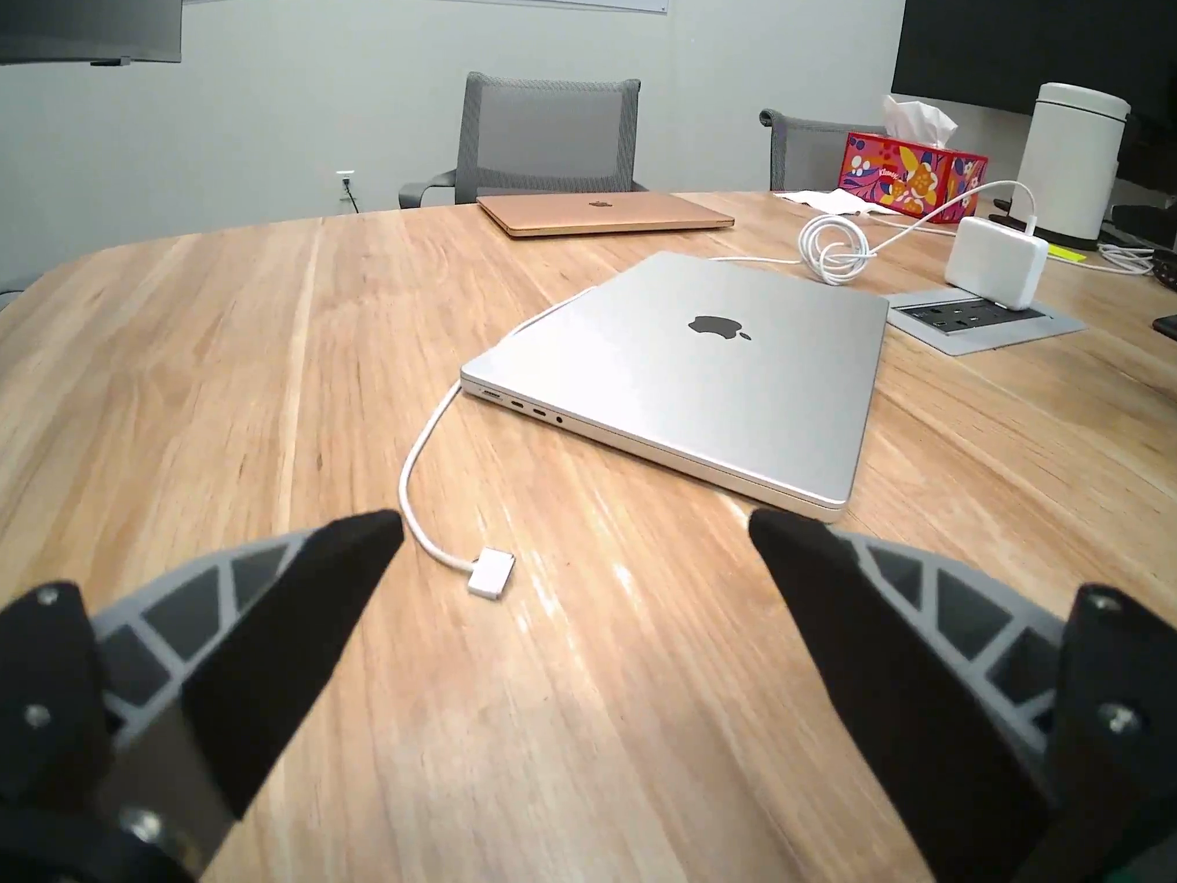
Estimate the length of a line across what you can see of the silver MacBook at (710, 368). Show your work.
Real size ≈ 21.7 cm
Edges: (542, 320), (867, 413)
Apparent size = sqrt((867 - 542)^2 + (413 - 320)^2) = 338 px
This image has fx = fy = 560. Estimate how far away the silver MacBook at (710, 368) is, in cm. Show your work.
Distance from the camera = focal length * real size / apparent size = 560 * 21.7 / 338 = 36.0 cm
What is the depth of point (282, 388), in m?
0.338
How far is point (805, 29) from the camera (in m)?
1.803
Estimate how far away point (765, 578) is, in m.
0.224
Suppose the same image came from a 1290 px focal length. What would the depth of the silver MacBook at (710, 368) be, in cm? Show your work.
Distance from the camera = focal length * real size / apparent size = 1290 * 21.7 / 338 = 82.8 cm
